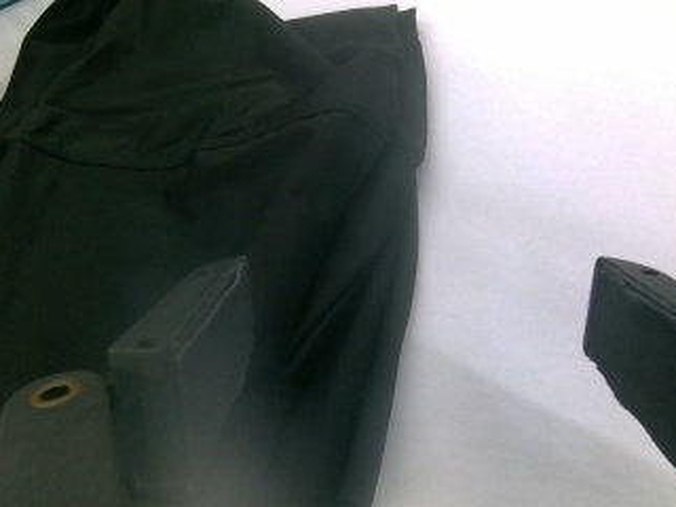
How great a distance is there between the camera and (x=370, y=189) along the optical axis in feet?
0.62

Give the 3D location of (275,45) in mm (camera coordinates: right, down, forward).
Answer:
(-34, -114, 255)

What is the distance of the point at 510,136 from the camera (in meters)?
0.20

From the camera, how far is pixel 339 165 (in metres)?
0.20

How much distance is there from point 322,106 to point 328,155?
34 mm

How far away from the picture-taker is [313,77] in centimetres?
23.8

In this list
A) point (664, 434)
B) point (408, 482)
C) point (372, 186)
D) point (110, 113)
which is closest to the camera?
point (664, 434)

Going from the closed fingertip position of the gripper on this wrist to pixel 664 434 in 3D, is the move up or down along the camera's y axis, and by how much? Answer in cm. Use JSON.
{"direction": "down", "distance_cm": 2.3}

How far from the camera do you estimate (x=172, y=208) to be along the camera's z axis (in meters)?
0.21

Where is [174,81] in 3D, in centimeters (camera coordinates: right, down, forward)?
(-8.8, -9.3, 25.5)

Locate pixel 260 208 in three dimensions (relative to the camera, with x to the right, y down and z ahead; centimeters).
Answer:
(-3.1, -1.9, 19.4)

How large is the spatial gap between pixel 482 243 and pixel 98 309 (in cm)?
14.7

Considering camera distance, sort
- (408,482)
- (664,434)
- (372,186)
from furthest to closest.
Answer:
1. (372,186)
2. (408,482)
3. (664,434)

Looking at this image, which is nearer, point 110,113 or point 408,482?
point 408,482

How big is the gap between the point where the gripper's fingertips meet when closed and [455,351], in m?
0.04

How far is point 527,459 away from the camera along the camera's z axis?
0.402 ft

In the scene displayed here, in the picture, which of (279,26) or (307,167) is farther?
(279,26)

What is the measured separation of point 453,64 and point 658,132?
10.2 centimetres

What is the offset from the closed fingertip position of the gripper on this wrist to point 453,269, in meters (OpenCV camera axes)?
(0.023, -0.001, 0.051)

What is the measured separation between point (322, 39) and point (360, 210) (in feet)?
0.42

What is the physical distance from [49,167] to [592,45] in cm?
27.8

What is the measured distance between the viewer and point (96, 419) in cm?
6.1

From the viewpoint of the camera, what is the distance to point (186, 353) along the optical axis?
71mm

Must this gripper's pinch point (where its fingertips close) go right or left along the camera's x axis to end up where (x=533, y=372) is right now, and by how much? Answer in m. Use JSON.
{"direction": "right", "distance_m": 0.041}

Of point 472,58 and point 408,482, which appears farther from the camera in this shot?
point 472,58

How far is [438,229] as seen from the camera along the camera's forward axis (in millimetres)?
173

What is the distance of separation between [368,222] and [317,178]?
32 millimetres
